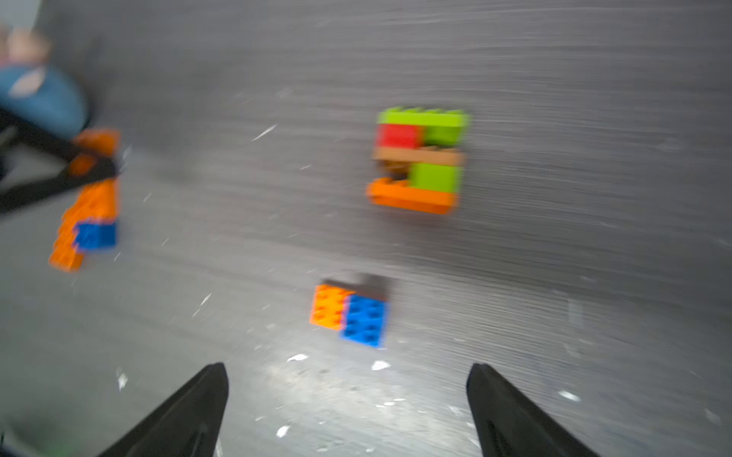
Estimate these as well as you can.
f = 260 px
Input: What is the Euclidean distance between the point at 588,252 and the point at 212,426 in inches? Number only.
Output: 9.9
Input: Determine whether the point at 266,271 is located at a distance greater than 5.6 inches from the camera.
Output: yes
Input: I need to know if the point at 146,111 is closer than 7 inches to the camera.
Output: no
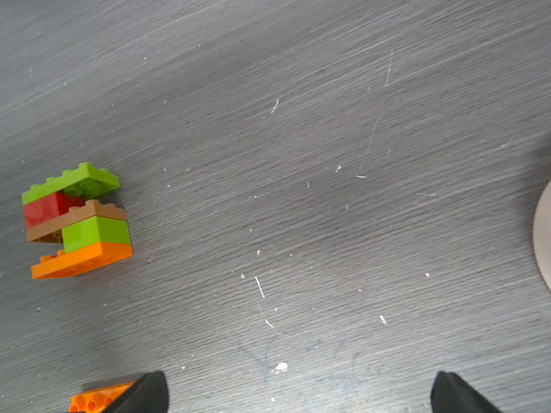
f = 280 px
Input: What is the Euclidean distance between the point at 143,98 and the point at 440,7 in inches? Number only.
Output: 10.1
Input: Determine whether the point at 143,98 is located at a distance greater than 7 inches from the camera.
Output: yes
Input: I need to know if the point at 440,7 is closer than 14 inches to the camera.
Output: yes
